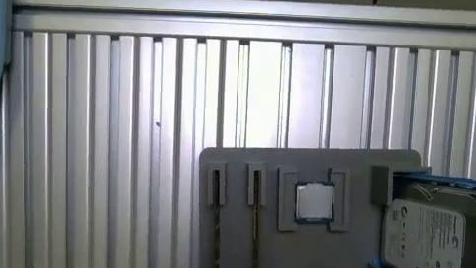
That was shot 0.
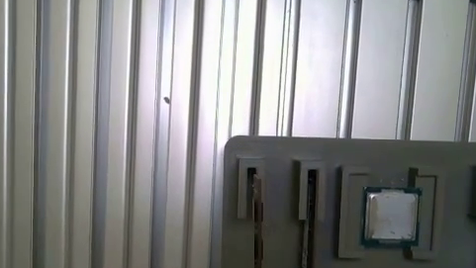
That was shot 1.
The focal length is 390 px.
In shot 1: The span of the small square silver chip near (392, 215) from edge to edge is 3.5 cm.
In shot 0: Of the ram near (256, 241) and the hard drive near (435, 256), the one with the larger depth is the ram.
